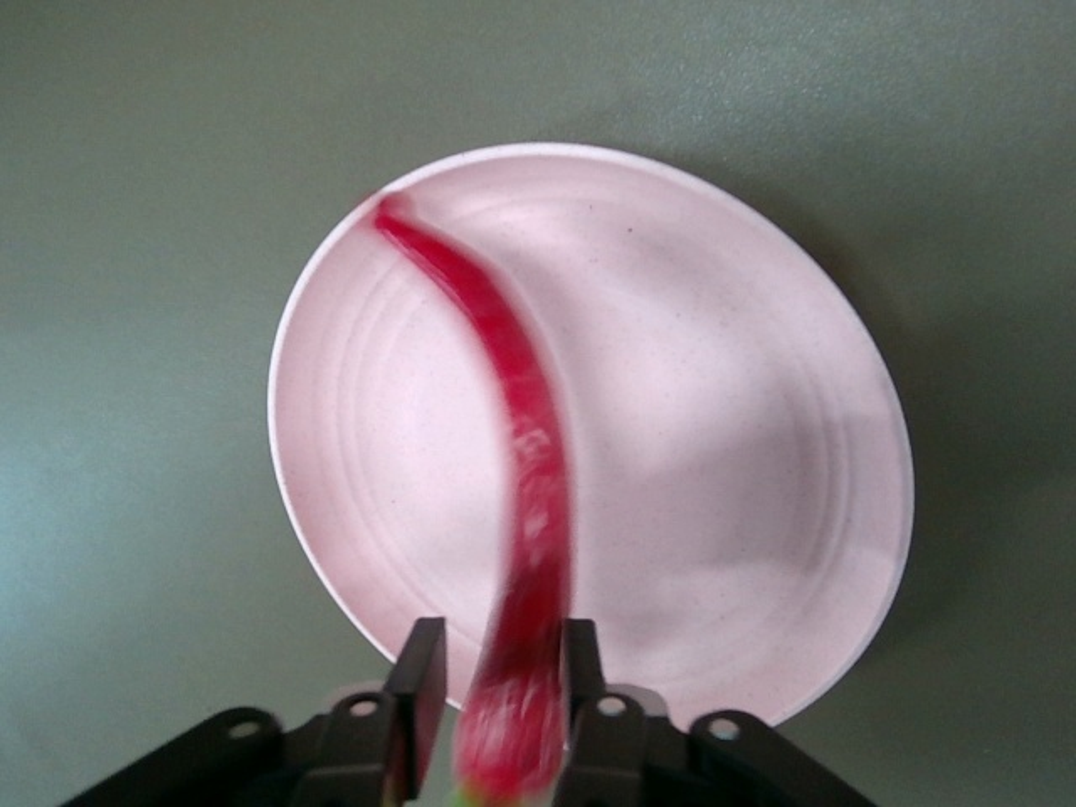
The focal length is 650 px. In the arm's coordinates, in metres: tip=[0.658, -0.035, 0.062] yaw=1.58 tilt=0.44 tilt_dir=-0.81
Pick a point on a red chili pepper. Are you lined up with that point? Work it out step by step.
Red chili pepper: at (510, 730)
Spot straight below the gripper: (502, 657)
Offset right in the picture ≈ 0.009 m
Offset up in the picture ≈ -0.003 m
Picture right, in the arm's axes = (cos(yaw), sin(yaw)) = (cos(1.58), sin(1.58)) = (-0.009, 1.000)
Picture up, in the arm's axes = (-sin(yaw), cos(yaw)) = (-1.000, -0.009)
Move = offset right × picture right + offset up × picture up = 0.009 × (-0.009, 1.000) + (-0.003) × (-1.000, -0.009) = (0.003, 0.009) m
Target = tip + move = (0.658, -0.035) + (0.003, 0.009) = (0.661, -0.026) m
Distance to move = √(0.003² + 0.009²) = 0.009 m
Lined up (within 0.02 m)? 0.009 < 0.02, so yes
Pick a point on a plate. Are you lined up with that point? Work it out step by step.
Plate: at (730, 407)
Spot straight below the gripper: (502, 657)
Offset right in the picture ≈ 0.047 m
Offset up in the picture ≈ 0.052 m
Picture right, in the arm's axes = (cos(yaw), sin(yaw)) = (cos(1.58), sin(1.58)) = (-0.009, 1.000)
Picture up, in the arm's axes = (-sin(yaw), cos(yaw)) = (-1.000, -0.009)
Move = offset right × picture right + offset up × picture up = 0.047 × (-0.009, 1.000) + 0.052 × (-1.000, -0.009) = (-0.052, 0.047) m
Target = tip + move = (0.658, -0.035) + (-0.052, 0.047) = (0.606, 0.012) m
Distance to move = √((-0.052)² + 0.047²) = 0.070 m
Lined up (within 0.02 m)? 0.070 ≥ 0.02, so no
